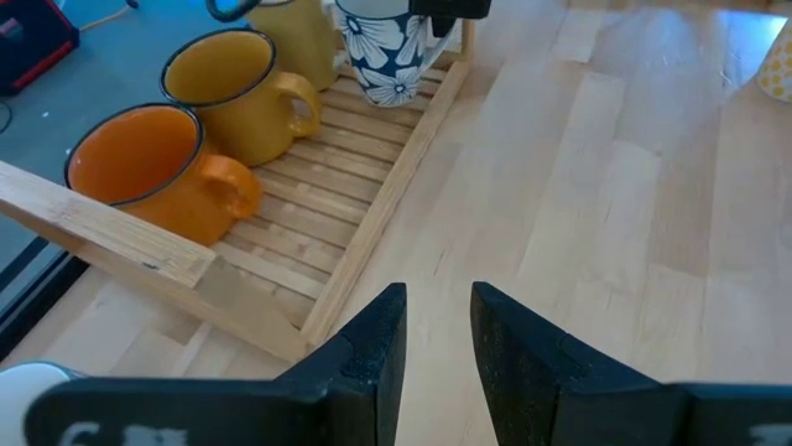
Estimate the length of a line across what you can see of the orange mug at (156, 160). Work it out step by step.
Physical size ≈ 14.5 cm
Edge pixels: (88, 132), (257, 203)
Apparent size = √((257 - 88)² + (203 - 132)²) = 183 px
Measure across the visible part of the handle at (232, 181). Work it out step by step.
Physical size ≈ 5.8 cm
Edge pixels: (213, 155), (254, 211)
Apparent size = √((254 - 213)² + (211 - 155)²) = 69 px
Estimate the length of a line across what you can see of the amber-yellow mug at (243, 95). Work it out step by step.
Physical size ≈ 13.4 cm
Edge pixels: (193, 41), (289, 145)
Apparent size = √((289 - 193)² + (145 - 41)²) = 142 px
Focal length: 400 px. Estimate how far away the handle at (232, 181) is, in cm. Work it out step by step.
Depth = focal length × physical size / apparent size = 400 × 5.8 / 69 = 33.6 cm
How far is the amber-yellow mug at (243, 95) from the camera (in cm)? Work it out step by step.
Depth = focal length × physical size / apparent size = 400 × 13.4 / 142 = 37.7 cm
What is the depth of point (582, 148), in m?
0.409
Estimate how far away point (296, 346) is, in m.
0.289
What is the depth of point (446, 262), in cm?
35.2
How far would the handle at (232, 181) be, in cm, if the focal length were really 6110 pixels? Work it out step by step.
Depth = focal length × physical size / apparent size = 6110 × 5.8 / 69 = 513.6 cm
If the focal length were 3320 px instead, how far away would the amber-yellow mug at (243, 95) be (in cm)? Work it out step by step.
Depth = focal length × physical size / apparent size = 3320 × 13.4 / 142 = 313.3 cm
